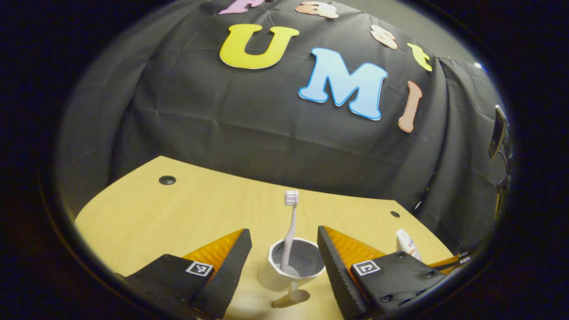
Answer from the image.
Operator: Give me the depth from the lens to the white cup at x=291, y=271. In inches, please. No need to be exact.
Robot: around 9 inches
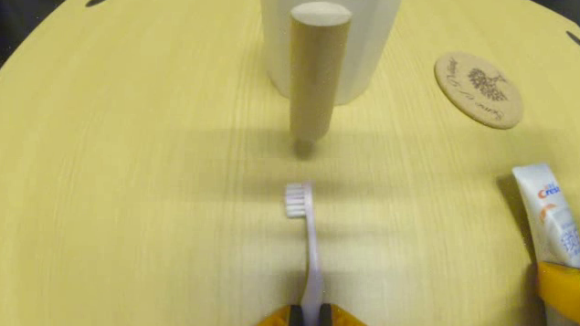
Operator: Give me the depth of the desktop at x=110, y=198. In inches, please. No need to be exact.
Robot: around 7 inches
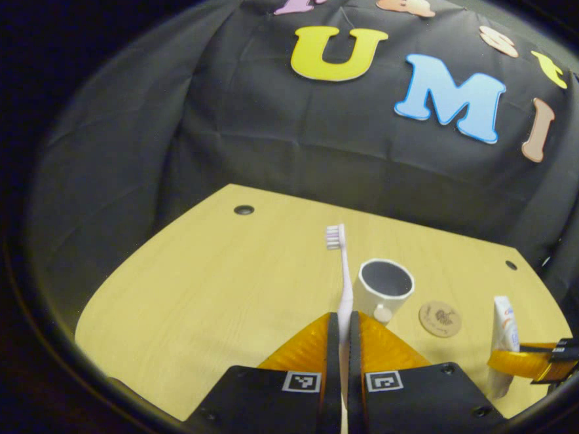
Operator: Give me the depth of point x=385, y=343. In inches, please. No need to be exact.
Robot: around 3 inches
